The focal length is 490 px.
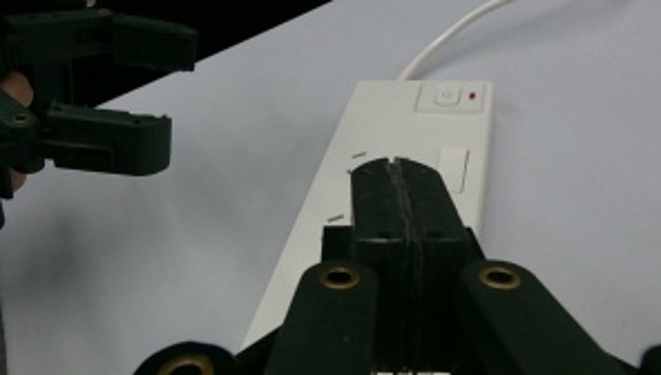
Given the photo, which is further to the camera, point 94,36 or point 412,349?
point 94,36

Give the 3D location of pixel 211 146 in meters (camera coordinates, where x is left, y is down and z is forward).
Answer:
(0.081, -0.029, 0.335)

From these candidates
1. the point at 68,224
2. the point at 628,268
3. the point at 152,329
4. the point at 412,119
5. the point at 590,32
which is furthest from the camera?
the point at 590,32

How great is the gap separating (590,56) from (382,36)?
0.508 ft

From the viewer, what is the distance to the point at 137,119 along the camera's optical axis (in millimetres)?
177

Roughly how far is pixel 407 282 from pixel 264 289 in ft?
0.59

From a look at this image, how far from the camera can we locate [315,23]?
42.8cm

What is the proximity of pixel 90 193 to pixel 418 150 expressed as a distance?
220 mm

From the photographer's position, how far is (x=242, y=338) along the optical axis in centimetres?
22.7

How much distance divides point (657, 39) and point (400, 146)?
205 mm

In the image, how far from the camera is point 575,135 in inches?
10.57

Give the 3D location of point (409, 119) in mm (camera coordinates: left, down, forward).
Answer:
(-45, -38, 270)

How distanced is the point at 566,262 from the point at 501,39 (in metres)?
0.20

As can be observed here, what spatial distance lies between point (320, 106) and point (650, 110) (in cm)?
20.4

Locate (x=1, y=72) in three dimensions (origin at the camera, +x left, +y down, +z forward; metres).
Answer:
(0.151, -0.053, 0.226)

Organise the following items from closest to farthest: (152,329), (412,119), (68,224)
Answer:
(152,329) < (412,119) < (68,224)

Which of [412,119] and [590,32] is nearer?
[412,119]

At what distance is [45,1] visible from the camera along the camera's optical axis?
0.814 feet

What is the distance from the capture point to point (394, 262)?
0.07 meters

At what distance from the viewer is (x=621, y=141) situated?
25.7 centimetres

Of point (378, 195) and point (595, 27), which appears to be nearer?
point (378, 195)

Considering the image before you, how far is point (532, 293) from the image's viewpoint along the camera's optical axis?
63 mm

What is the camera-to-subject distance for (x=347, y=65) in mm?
369
